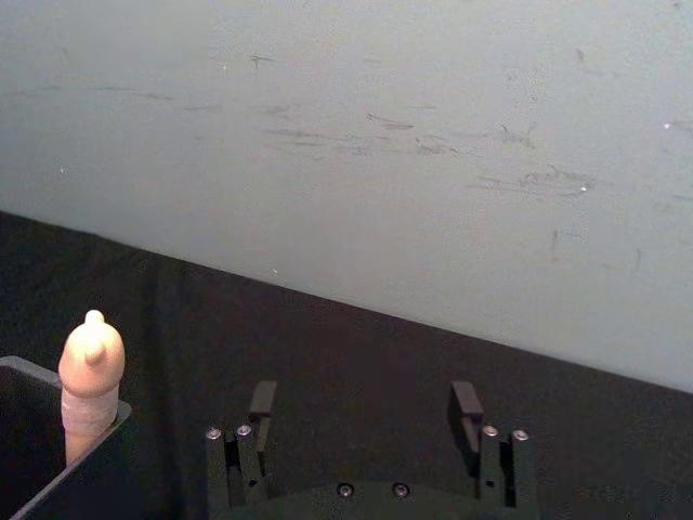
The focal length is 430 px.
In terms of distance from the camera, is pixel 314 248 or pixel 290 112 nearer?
pixel 290 112

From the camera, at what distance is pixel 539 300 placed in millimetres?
371

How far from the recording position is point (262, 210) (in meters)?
0.430

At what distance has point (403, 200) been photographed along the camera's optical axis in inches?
14.76

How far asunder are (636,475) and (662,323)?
12.7 centimetres

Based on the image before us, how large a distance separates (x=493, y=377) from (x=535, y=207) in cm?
14.2

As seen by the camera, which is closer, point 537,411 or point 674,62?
point 674,62

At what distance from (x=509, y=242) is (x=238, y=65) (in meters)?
0.279

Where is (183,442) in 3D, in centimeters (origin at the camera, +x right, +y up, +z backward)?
(-10.8, -12.2, -28.3)

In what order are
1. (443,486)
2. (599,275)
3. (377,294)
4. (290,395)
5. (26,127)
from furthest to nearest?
(26,127) > (377,294) > (599,275) > (290,395) > (443,486)

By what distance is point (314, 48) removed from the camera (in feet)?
1.130

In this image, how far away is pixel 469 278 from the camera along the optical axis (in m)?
0.385

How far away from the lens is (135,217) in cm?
49.2

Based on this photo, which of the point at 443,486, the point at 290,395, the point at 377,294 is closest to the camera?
the point at 443,486

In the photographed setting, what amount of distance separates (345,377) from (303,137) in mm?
211

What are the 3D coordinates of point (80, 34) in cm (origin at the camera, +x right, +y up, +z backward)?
(-25.7, 22.1, -41.2)

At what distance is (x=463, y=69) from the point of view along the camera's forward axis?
314mm

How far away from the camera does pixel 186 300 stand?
0.411m

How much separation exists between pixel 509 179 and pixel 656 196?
0.102 meters

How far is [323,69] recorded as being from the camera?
349 mm

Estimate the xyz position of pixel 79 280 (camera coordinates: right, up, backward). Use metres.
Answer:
(-0.270, -0.020, -0.431)

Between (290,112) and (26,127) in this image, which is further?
(26,127)

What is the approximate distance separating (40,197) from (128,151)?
176 millimetres
